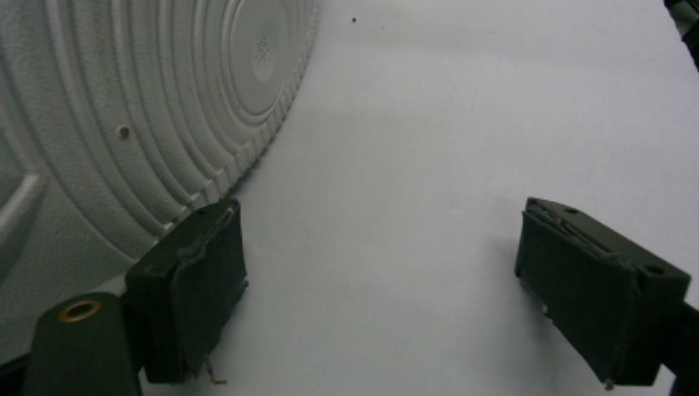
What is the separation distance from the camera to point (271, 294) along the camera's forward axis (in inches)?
3.97

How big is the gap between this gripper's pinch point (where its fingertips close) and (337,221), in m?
0.013

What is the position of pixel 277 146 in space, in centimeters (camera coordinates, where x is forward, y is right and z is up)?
(12.9, -2.5, 1.8)

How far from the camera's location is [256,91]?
10.6cm

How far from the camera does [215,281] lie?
0.072 metres

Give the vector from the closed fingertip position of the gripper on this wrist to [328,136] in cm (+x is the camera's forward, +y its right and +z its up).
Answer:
(1.8, -1.6, 2.9)

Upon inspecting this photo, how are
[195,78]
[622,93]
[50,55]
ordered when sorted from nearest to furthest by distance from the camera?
[50,55] → [195,78] → [622,93]

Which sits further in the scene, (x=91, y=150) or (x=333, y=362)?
(x=333, y=362)

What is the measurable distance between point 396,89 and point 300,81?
0.125 ft

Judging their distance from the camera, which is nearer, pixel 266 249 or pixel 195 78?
pixel 195 78

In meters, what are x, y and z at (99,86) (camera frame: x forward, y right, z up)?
(0.061, -0.043, 0.019)

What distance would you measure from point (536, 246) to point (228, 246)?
0.227 feet

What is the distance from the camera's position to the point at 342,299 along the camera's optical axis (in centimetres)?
10.2

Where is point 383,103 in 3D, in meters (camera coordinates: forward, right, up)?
(0.138, 0.013, 0.036)

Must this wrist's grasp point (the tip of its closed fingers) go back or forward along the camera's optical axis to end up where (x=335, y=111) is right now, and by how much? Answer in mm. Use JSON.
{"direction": "forward", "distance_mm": 24}

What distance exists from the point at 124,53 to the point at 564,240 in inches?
3.59

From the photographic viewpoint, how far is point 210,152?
93 millimetres

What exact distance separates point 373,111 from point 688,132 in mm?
113

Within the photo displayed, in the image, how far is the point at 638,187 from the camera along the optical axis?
0.117 meters

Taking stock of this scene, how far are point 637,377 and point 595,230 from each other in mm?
26

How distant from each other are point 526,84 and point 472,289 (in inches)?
3.45

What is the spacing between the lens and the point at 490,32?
0.512ft

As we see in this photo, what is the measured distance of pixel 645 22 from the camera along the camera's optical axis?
15.7 cm

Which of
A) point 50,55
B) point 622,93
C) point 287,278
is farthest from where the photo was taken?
point 622,93

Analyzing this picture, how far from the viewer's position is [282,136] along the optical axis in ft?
0.428

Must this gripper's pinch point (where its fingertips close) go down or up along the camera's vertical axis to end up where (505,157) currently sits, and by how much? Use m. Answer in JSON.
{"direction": "up", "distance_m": 0.020}
